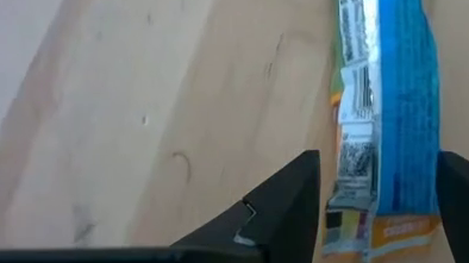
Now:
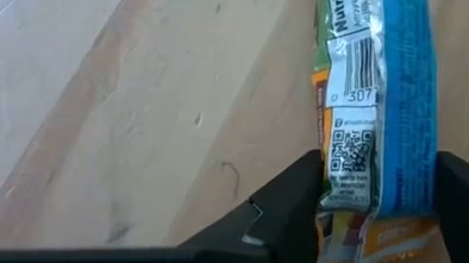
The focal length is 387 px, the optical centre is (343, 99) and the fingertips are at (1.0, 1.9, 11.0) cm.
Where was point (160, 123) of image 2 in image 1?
[108, 126]
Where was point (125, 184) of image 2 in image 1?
[85, 183]
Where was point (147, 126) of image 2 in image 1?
[96, 129]
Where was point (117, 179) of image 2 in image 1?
[76, 179]
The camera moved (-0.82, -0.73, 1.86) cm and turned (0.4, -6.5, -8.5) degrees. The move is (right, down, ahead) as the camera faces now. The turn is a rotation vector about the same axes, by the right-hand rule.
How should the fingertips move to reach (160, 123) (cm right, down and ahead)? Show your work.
Match in image 1: (108, 126)
Lens distortion: small
With the camera's turn undone = (108, 126) rotated by (-0.4, 6.5, 8.5) degrees = (163, 97)
Shift in y = 97 - 123 = -26 px
Pixels from centre = 97 - 99 = -2 px
Depth = (focal length · move down - pixels from centre · move ahead) / shift = (387 · (-0.73) - (-2) · 1.86) / (-26) = (-282.51 - (-3.72)) / (-26) = -278.79 / (-26) = 10.7 cm
Right of the camera = (x - centre x) · depth / focal length = (160 - 343) · 10.7 / 387 = -5.1 cm
Down from the camera = (y - centre y) · depth / focal length = (123 - 99) · 10.7 / 387 = 0.7 cm
From the fingertips = (right, down, depth) - fingertips = (-5.1, 0.7, 10.7) - (1.0, 1.9, 11.0) = (-6.1, -1.2, -0.3) cm
Between the fingers? no
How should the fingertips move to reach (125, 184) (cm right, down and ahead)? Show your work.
Match in image 1: (85, 183)
Lens distortion: small
With the camera's turn undone = (85, 183) rotated by (-0.4, 6.5, 8.5) degrees = (135, 147)
Shift in y = 147 - 184 = -37 px
Pixels from centre = 147 - 99 = 48 px
Depth = (focal length · move down - pixels from centre · move ahead) / shift = (387 · (-0.73) - 48 · 1.86) / (-37) = (-282.51 - 89.28) / (-37) = -371.79 / (-37) = 10.0 cm
Right of the camera = (x - centre x) · depth / focal length = (125 - 343) · 10.0 / 387 = -5.6 cm
Down from the camera = (y - centre y) · depth / focal length = (184 - 99) · 10.0 / 387 = 2.2 cm
From the fingertips = (right, down, depth) - fingertips = (-5.6, 2.2, 10.0) - (1.0, 1.9, 11.0) = (-6.6, 0.3, -1.0) cm
Between the fingers? no
